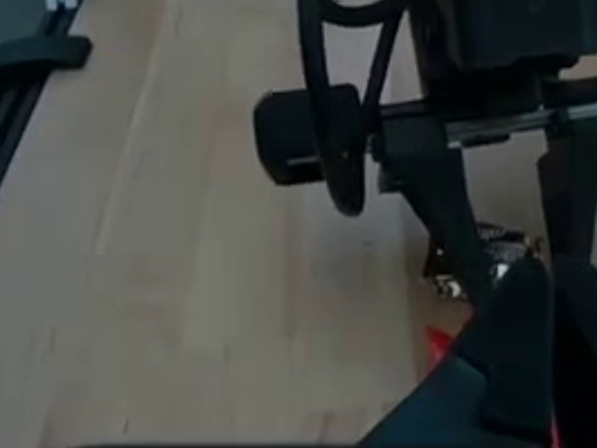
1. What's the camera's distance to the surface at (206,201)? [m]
It's roughly 0.363 m from the lens.
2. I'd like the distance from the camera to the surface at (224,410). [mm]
I'd estimate 289 mm.
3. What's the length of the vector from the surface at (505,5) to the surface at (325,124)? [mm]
I get 71 mm.
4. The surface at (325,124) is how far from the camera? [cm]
24.4 cm from the camera.
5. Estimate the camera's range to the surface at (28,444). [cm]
Maybe 29.9 cm.
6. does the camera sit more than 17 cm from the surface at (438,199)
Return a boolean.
True
